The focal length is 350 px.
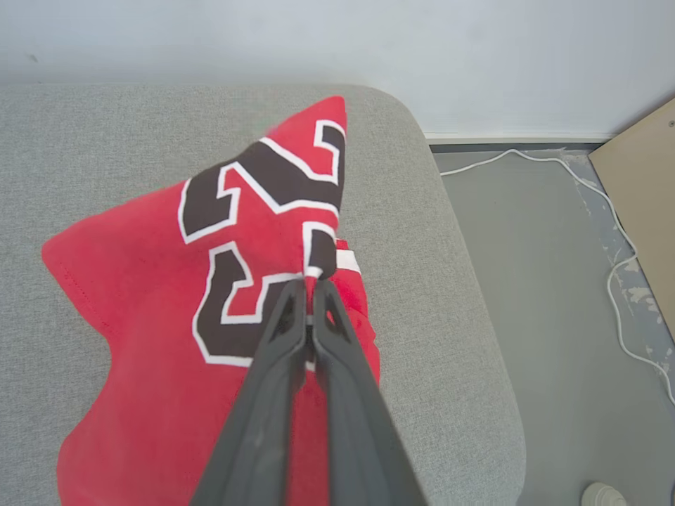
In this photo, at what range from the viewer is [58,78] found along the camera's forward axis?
0.439 metres

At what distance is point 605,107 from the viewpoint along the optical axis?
0.820 meters

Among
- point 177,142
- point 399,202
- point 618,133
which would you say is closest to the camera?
point 177,142

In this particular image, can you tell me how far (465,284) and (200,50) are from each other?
45.3 cm

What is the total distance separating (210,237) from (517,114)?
834 mm

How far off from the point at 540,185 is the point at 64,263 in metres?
0.932

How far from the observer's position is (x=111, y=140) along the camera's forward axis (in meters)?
0.301

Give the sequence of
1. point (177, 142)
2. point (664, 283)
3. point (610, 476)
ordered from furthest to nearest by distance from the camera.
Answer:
point (664, 283) > point (610, 476) > point (177, 142)

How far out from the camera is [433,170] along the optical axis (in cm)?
42.0

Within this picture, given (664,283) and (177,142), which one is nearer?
(177,142)

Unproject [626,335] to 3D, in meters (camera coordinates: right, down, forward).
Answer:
(0.623, 0.178, 0.753)

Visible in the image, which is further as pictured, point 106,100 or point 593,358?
point 593,358

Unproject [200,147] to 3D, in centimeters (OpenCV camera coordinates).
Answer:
(-13.0, -10.0, 32.2)

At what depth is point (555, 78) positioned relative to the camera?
2.238ft

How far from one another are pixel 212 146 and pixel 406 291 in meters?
0.233

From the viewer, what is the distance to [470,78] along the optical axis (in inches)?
24.97

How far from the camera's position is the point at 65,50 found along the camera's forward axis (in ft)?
1.333

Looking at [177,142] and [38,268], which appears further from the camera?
[177,142]

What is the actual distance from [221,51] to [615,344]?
0.927 m

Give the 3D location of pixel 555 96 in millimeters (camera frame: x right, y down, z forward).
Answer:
(462, -332, 739)

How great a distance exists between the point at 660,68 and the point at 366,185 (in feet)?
2.643

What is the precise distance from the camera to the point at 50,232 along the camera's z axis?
256 millimetres

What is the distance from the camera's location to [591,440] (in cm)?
66.1
